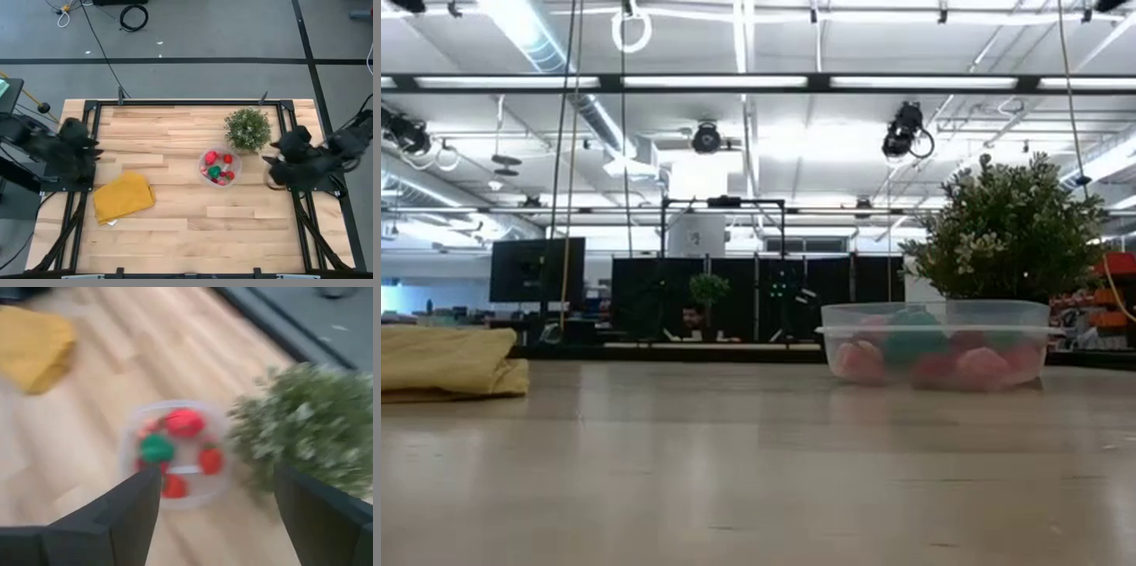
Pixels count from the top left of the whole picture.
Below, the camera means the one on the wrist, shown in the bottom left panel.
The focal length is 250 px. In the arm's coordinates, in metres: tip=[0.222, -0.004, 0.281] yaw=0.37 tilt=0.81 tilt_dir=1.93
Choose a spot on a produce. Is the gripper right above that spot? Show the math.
Produce: pixel (183, 423)
Going straight down, the gripper lands at: (201, 528)
Offset right in the picture ≈ -0.032 m
Offset up in the picture ≈ 0.153 m
Picture right, in the arm's axes = (cos(yaw), sin(yaw)) = (cos(0.37), sin(0.37)) = (0.932, 0.362)
Picture up, in the arm's axes = (-sin(yaw), cos(yaw)) = (-0.362, 0.932)
Move = offset right × picture right + offset up × picture up = -0.032 × (0.932, 0.362) + 0.153 × (-0.362, 0.932) = (-0.085, 0.131) m
Goal = tip + move = (0.222, -0.004) + (-0.085, 0.131) = (0.137, 0.127) m
Length of the move = √((-0.085)² + 0.131²) = 0.156 m
Lined up (within 0.02 m)? 0.156 ≥ 0.02, so no
